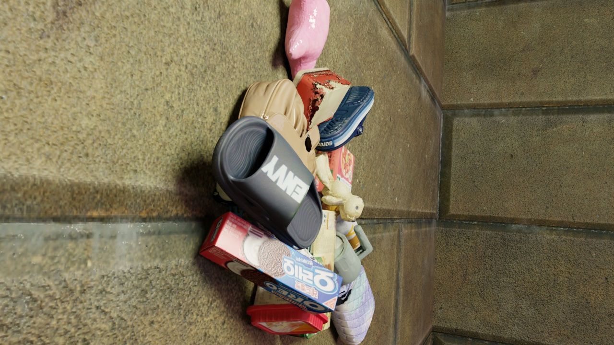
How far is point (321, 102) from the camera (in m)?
0.776
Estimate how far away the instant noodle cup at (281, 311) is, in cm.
74.1
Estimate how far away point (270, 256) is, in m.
0.598
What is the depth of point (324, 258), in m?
0.833
